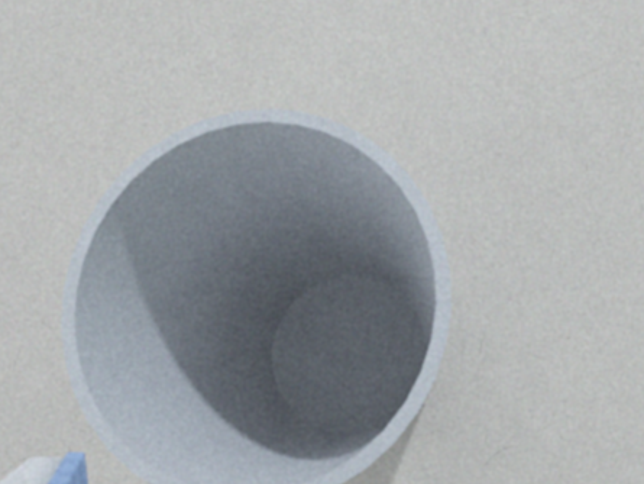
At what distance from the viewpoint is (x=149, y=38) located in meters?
0.324

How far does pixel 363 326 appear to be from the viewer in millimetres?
276

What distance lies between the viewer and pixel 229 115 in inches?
7.20

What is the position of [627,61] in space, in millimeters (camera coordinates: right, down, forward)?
(104, -61, 281)

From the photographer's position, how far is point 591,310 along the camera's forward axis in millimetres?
265

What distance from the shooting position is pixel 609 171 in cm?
27.4

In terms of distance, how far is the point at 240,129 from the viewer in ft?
0.604

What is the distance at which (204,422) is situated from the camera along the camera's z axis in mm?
211

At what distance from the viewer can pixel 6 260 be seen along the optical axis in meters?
0.314

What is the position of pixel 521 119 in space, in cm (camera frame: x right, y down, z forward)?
(6.8, -4.2, 28.4)

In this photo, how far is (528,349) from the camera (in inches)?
10.48

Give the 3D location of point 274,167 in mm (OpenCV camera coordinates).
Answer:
(-11, -18, 202)
